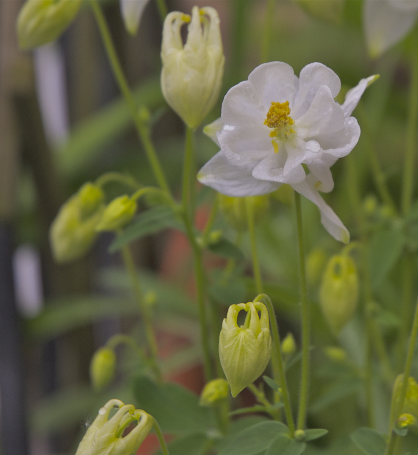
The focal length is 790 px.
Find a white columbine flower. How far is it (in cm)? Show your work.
Location: (285, 135)
Edge pixels: (210, 186), (376, 76)
Apparent size = √((376 − 210)² + (186 − 76)²) = 199 px
Real size ≈ 5.2 cm
Depth = focal length × real size / apparent size = 790 × 5.2 / 199 = 20.6 cm
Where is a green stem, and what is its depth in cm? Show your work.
Location: (304, 319)
Edge pixels: (298, 193), (304, 428)
Apparent size = √((304 − 298)² + (428 − 193)²) = 235 px
Real size ≈ 6.1 cm
Depth = focal length × real size / apparent size = 790 × 6.1 / 235 = 20.5 cm
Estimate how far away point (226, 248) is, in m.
0.25
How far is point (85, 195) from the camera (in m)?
0.26
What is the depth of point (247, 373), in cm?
19.2
